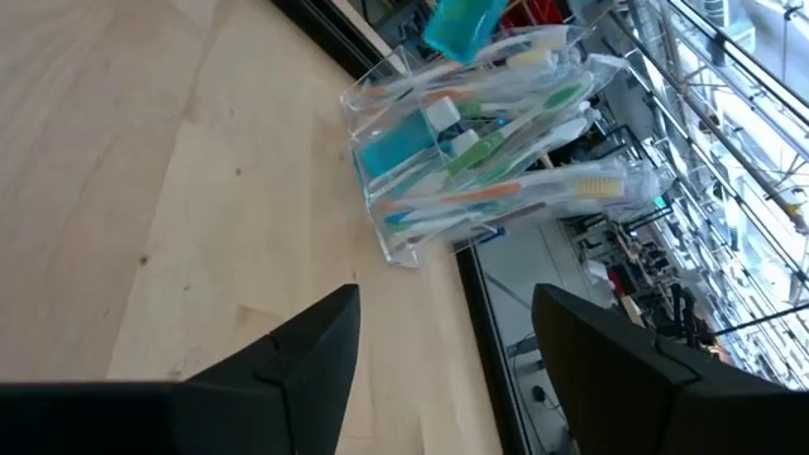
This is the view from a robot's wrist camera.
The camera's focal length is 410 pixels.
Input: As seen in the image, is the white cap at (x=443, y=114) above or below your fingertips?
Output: The white cap at (x=443, y=114) appears above the fingertips in the image.
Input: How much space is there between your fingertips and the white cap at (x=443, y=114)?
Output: Estimated at 0.241 m.
